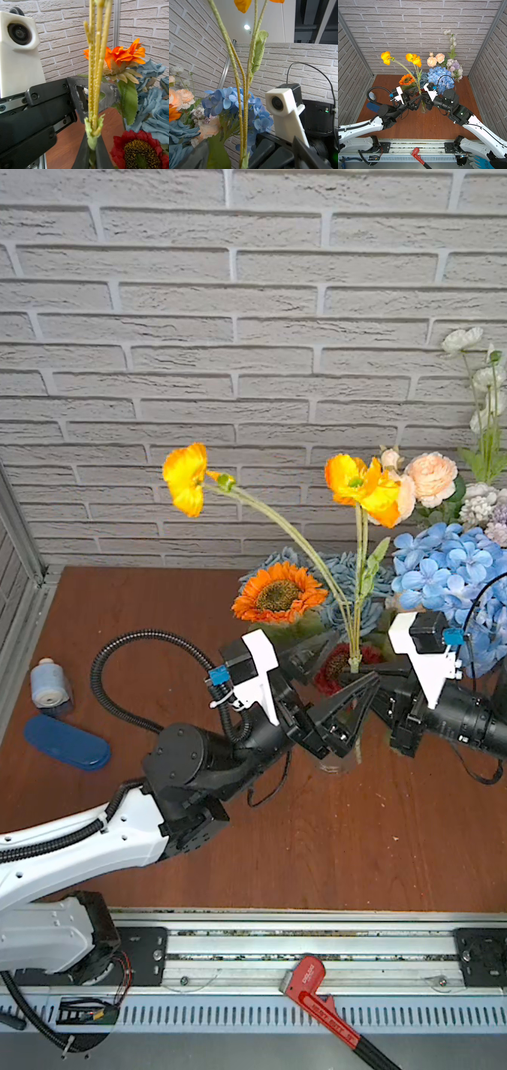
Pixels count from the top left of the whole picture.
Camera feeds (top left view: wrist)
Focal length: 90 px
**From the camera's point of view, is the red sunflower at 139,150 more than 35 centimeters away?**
No

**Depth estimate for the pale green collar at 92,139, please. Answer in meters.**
Approximately 0.062 meters

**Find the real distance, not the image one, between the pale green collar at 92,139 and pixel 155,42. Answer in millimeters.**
Approximately 675 millimeters

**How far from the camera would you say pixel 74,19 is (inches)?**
Approximately 23.7 inches

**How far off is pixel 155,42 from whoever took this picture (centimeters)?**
Approximately 52.3 centimeters

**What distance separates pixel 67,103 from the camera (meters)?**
Approximately 0.139 meters

